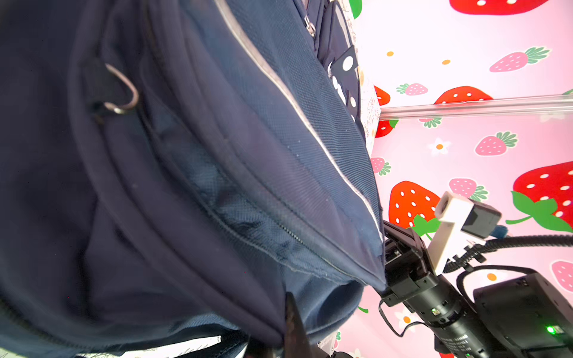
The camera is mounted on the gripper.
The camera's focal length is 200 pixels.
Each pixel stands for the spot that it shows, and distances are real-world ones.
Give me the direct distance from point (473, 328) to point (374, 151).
702 millimetres
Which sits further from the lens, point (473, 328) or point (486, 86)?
Point (486, 86)
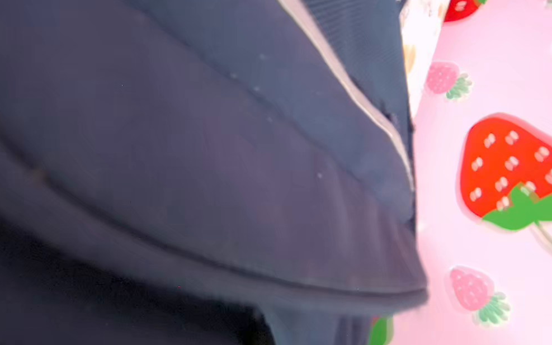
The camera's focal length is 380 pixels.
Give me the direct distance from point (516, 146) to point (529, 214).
109 millimetres
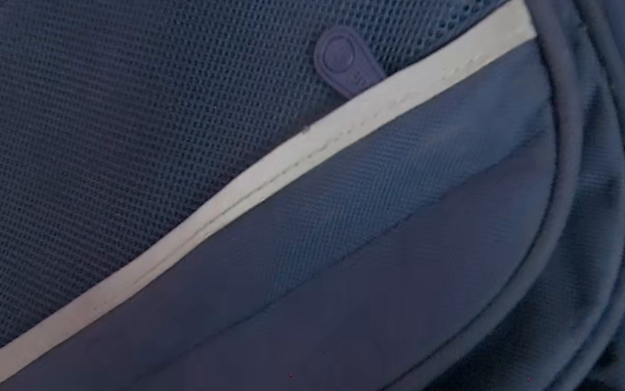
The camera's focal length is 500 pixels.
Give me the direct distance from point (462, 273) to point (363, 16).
61 millimetres
